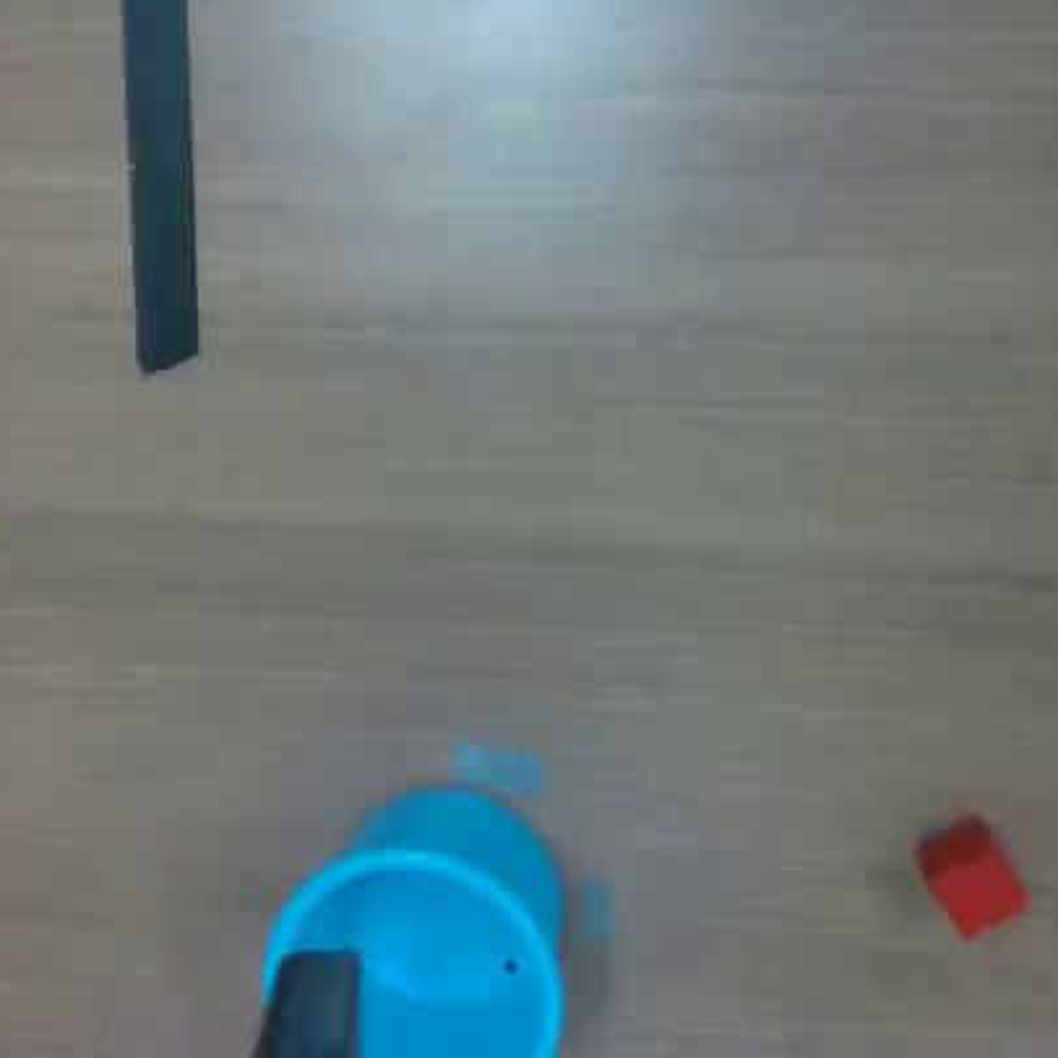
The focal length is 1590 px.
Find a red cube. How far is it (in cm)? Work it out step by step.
Position in the image: (968, 869)
Endpoints: (936, 896), (1007, 857)
Size in the image = √((1007 − 936)² + (896 − 857)²) = 81 px
Physical size ≈ 2.7 cm
Depth = focal length × physical size / size in the image = 1590 × 2.7 / 81 = 53.0 cm
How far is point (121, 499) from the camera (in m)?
0.584
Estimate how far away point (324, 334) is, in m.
0.560
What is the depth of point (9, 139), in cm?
56.4
